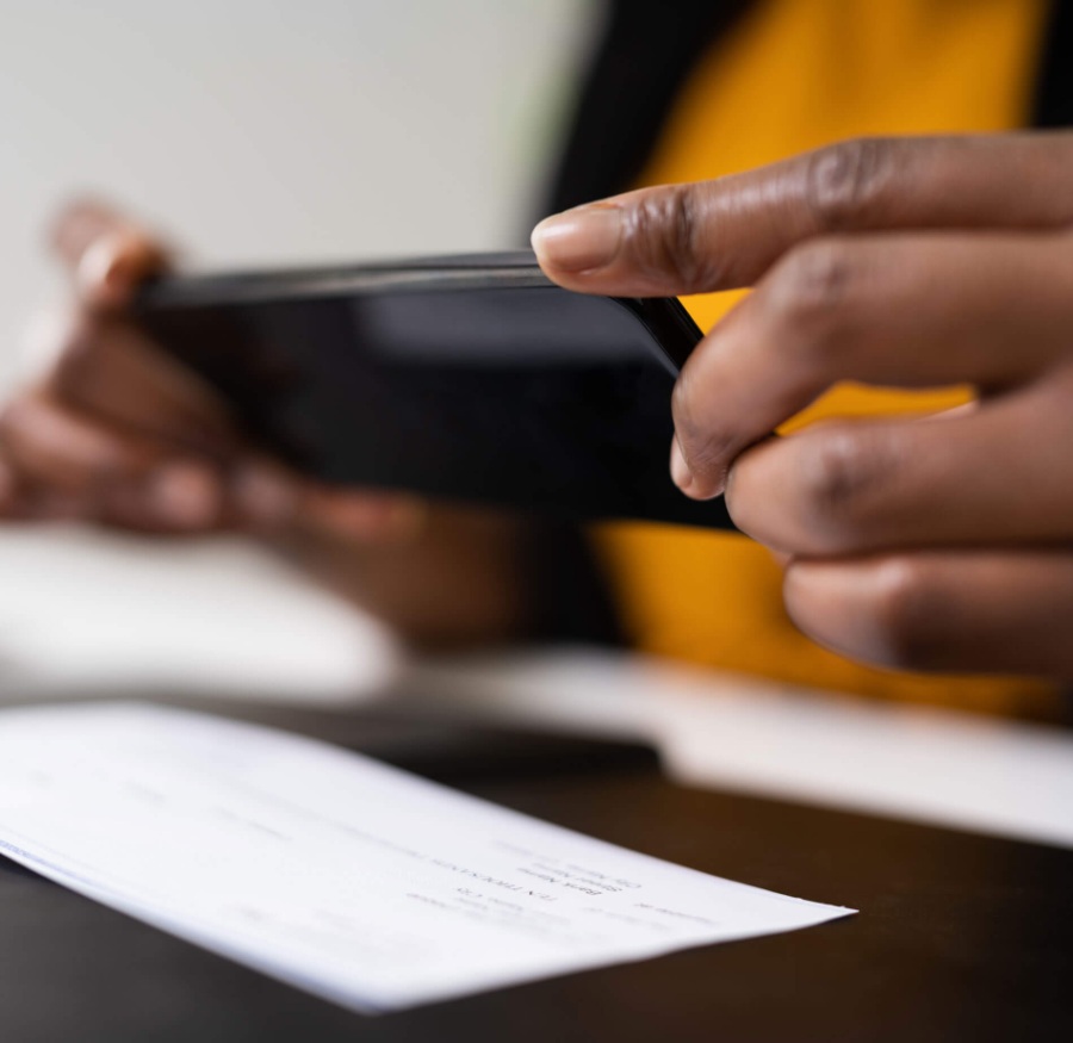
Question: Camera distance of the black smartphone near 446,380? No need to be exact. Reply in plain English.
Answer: The black smartphone near 446,380 is at a depth of 36 centimetres.

